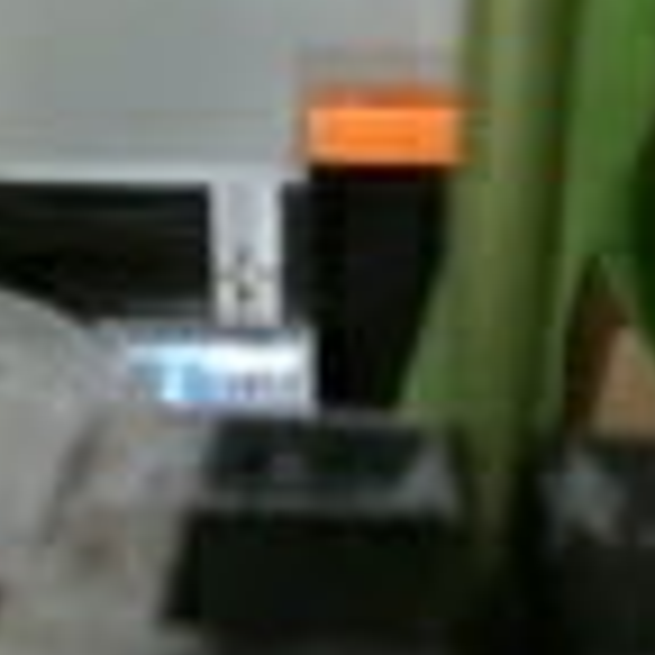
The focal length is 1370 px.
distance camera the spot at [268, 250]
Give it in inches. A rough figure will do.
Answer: 20 in
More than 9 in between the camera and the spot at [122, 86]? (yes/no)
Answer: yes
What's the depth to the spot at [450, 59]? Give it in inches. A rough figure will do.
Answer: 13 in
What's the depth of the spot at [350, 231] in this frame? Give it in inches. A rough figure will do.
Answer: 13 in
